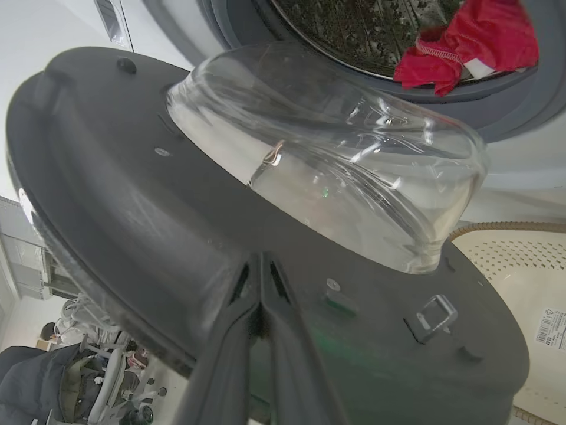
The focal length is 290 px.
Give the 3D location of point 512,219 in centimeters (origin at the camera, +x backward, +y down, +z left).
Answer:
(-49.4, 1.2, -36.5)

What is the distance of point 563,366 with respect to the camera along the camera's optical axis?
0.423 meters

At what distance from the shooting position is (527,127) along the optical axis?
0.928 ft

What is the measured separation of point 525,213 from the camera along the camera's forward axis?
44.4 centimetres

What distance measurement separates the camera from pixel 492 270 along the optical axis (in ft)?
1.826

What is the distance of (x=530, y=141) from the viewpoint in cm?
30.1

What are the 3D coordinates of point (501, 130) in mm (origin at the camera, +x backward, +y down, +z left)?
(-305, -78, -210)

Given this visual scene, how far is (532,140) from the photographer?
0.976ft

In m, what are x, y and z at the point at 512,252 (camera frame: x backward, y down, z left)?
(-0.517, 0.068, -0.384)

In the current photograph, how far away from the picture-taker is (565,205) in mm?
361

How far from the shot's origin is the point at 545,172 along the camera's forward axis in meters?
0.315

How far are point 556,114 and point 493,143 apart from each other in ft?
0.280

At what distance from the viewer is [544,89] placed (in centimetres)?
23.5
